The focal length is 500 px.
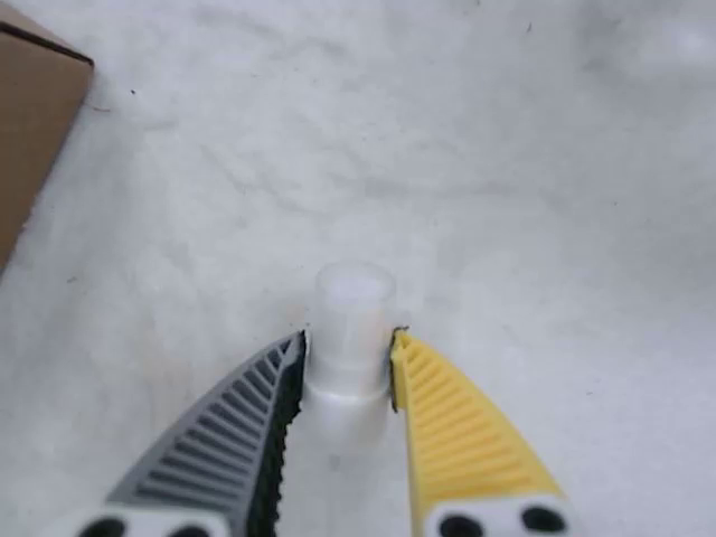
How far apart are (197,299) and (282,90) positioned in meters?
0.074

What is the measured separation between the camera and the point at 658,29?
0.477 ft

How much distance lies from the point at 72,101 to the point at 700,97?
189mm

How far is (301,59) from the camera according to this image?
0.161 meters

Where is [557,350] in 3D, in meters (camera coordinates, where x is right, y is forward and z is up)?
(0.061, 0.154, -0.025)

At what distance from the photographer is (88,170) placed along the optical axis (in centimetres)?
17.3

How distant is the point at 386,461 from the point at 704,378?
0.324ft

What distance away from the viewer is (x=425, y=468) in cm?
9.0

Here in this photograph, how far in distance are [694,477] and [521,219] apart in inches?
3.65

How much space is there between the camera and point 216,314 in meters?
0.170

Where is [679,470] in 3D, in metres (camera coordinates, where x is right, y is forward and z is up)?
(0.097, 0.151, -0.060)

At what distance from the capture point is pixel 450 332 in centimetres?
15.9

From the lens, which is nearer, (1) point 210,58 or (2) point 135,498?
(2) point 135,498

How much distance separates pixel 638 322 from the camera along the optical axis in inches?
5.93

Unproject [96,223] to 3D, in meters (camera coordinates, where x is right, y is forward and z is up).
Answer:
(-0.089, 0.174, 0.016)

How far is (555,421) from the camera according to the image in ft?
0.511

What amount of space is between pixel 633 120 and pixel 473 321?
75 millimetres

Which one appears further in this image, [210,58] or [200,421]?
[210,58]

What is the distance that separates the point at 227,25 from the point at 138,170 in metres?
0.056

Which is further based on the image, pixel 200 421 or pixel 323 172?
pixel 323 172

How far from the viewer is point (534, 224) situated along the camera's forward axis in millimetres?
153
